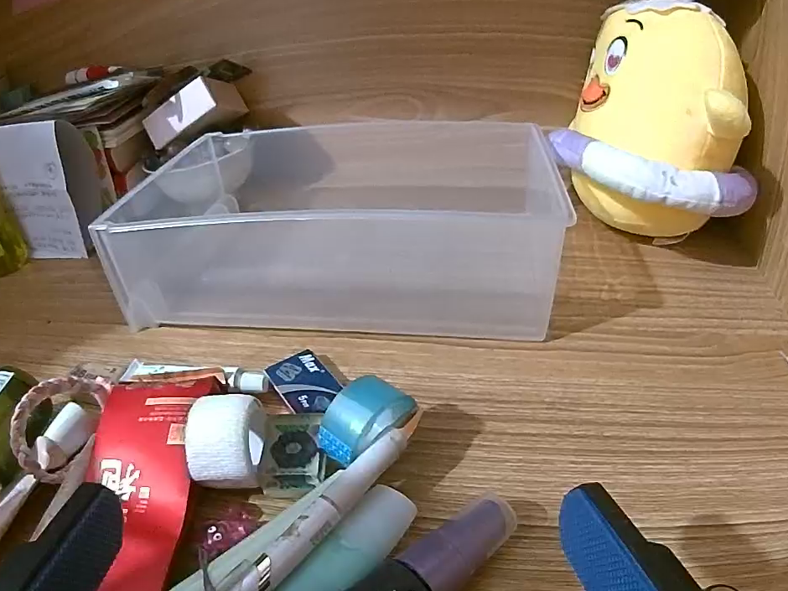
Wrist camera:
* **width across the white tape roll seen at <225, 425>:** 32 mm
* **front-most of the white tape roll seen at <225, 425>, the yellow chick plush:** The white tape roll
